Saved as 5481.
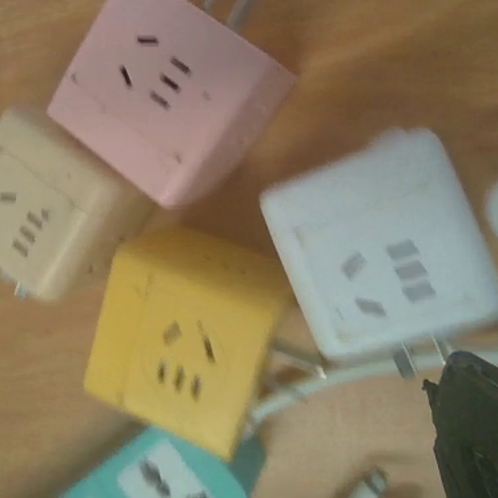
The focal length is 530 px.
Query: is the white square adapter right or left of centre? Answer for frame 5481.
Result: right
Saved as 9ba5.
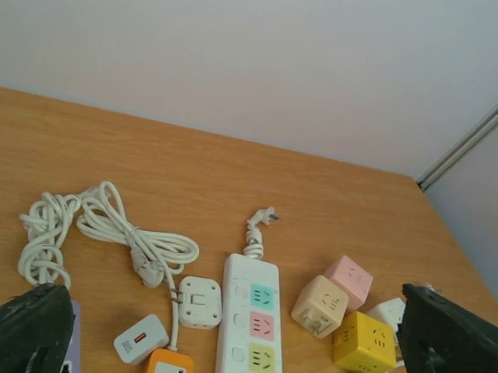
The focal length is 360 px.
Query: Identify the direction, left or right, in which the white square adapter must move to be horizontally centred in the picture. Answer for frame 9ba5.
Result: right
